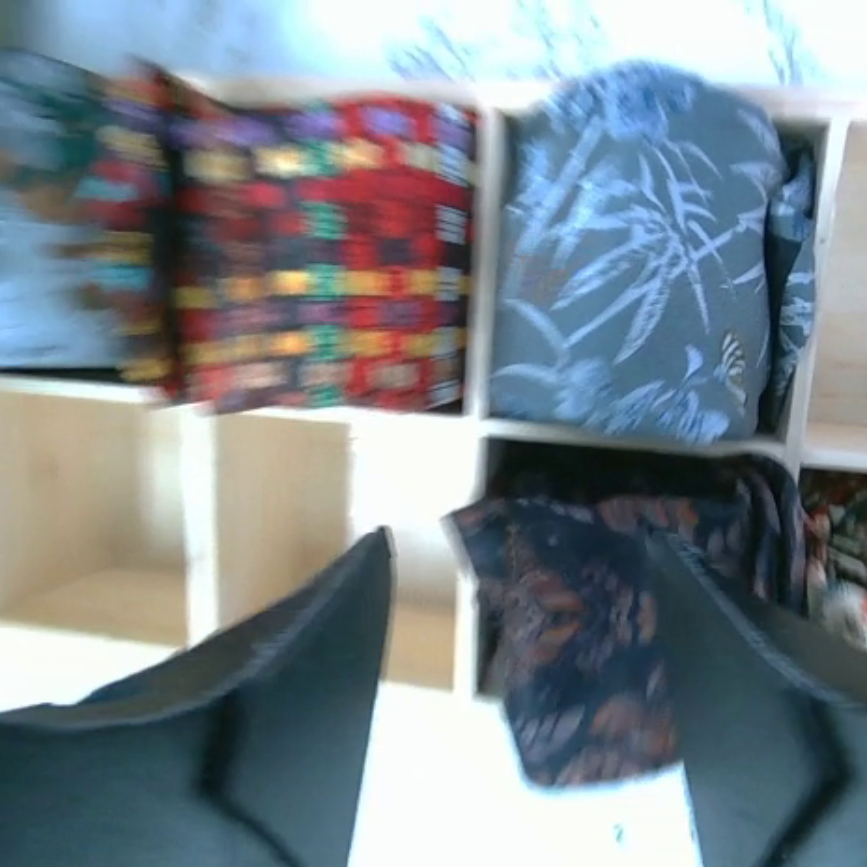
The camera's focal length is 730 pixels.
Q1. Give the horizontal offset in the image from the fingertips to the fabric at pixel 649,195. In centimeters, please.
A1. 2.5 cm right

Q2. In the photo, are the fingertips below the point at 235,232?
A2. yes

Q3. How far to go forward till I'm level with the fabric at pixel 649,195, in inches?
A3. 1.9 in

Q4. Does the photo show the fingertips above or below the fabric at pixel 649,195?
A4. below

